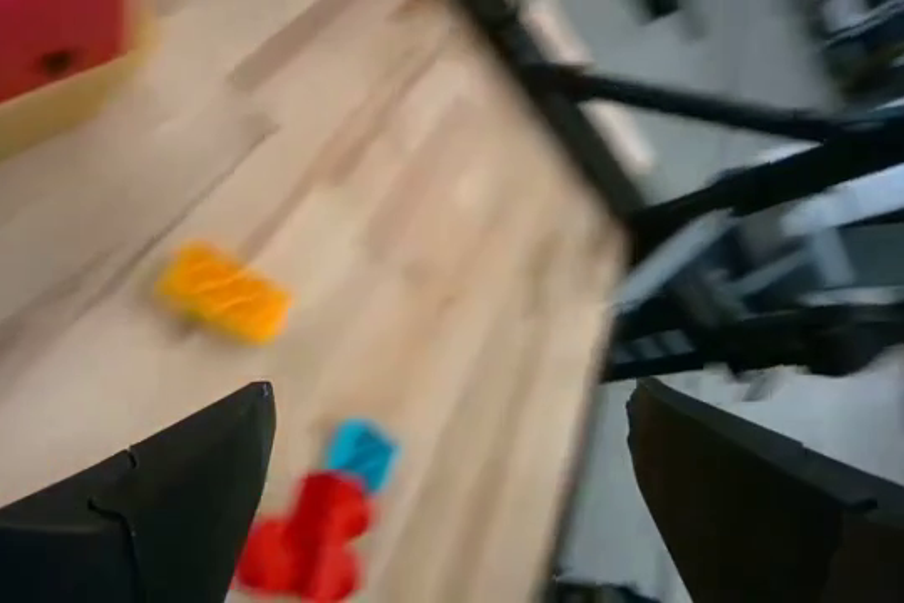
**Question:** A rangefinder aimed at the red block @ (24,42) accidentally measured the blue block @ (364,451) instead. Is the resulting reading for the red block @ (24,42) too high or too low?
**Answer:** Too high

**Question:** After a horizontal flip of the picture, would the red block @ (24,42) sit further to the left or right than the blue block @ (364,451)?
**Answer:** Right

**Question:** Would the test x < width / 2 evaluate to true for the red block @ (24,42)?
**Answer:** Yes

**Question:** Assuming identical actual sizes, which would cover more pixels: the blue block @ (364,451) or the red block @ (24,42)?
**Answer:** The red block

